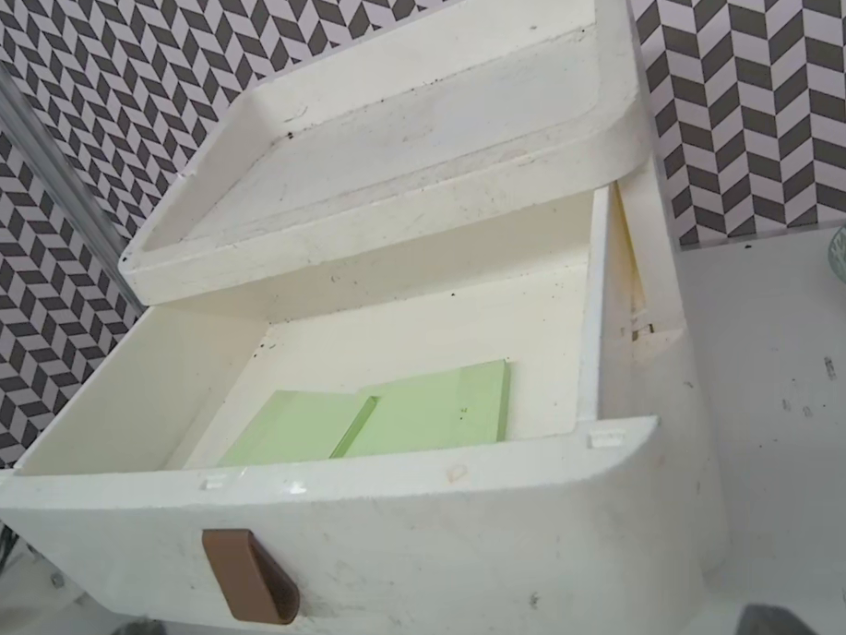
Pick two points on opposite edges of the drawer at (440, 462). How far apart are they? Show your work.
Physical span ≈ 27.6 cm
Endpoints: (56, 564), (699, 394)
Span in the image = √((699 − 56)² + (564 − 394)²) = 665 px
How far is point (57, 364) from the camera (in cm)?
80.6
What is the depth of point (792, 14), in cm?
47.9
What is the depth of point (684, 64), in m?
0.515
